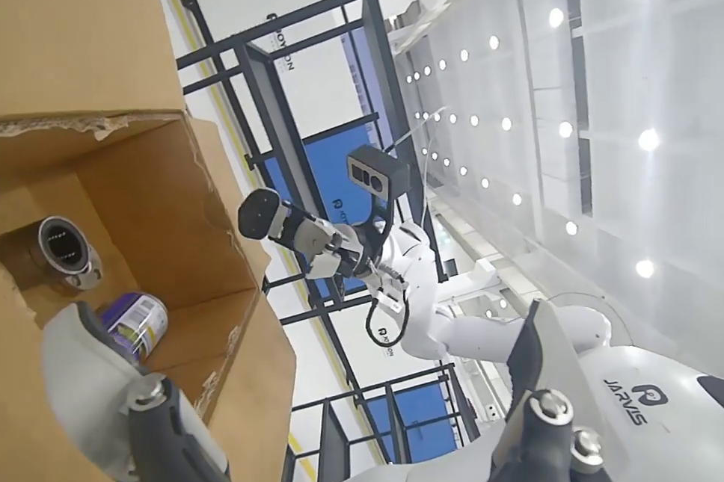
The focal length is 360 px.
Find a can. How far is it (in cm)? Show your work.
Pixel: (135, 323)
Edge pixels: (115, 300), (158, 342)
Size in the image = √((158 − 115)² + (342 − 300)²) = 60 px
True size ≈ 6.5 cm
Distance = focal length × true size / size in the image = 360 × 6.5 / 60 = 39.0 cm
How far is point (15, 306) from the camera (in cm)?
15.7
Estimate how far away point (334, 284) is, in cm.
113.6
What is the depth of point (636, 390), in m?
0.406
